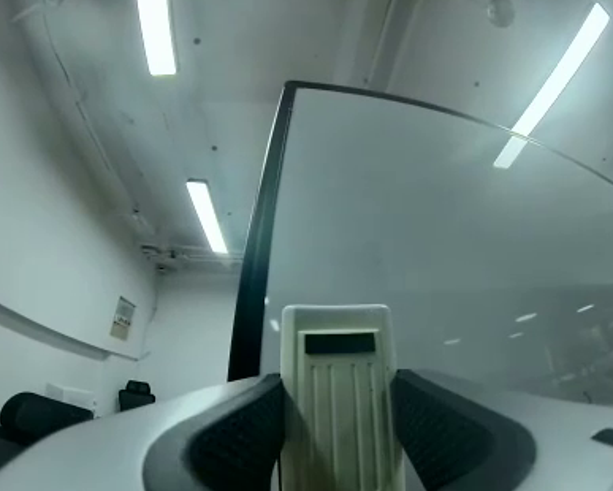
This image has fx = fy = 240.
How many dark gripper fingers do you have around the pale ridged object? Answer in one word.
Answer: Two
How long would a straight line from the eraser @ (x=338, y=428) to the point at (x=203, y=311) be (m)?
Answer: around 4.15 m
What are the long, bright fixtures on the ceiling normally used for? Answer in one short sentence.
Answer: They are used to light up the room.
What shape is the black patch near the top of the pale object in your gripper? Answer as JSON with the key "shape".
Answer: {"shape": "rectangle"}
